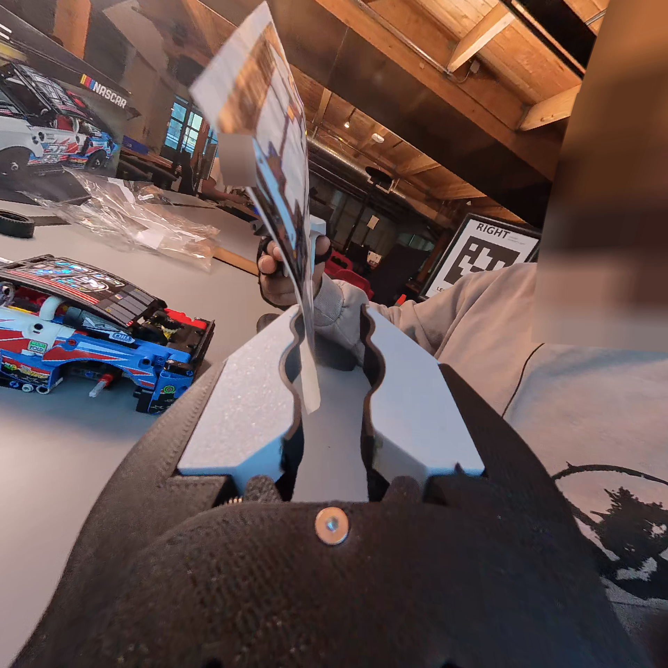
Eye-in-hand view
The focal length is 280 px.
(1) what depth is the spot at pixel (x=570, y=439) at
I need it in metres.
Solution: 0.248 metres
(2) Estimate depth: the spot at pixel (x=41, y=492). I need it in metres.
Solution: 0.156 metres
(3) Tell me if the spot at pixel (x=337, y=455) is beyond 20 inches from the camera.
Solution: no
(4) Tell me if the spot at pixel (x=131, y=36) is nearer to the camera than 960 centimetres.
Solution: yes
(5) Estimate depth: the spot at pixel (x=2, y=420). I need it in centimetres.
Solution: 17.8 centimetres
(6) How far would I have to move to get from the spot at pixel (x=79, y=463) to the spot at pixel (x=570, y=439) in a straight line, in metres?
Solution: 0.376 metres
